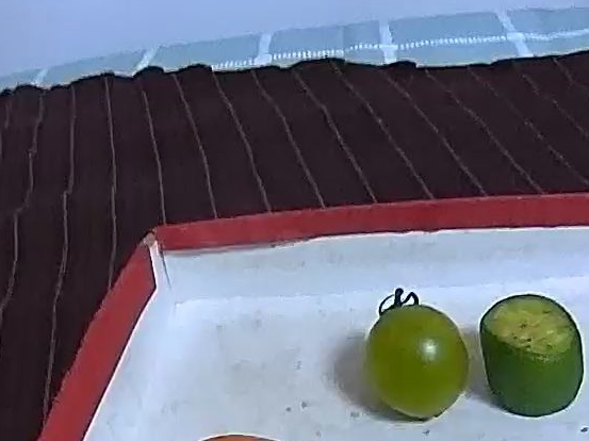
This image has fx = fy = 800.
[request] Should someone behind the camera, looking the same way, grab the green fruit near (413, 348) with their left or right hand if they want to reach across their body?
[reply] left
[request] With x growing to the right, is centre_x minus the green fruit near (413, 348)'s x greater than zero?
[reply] no
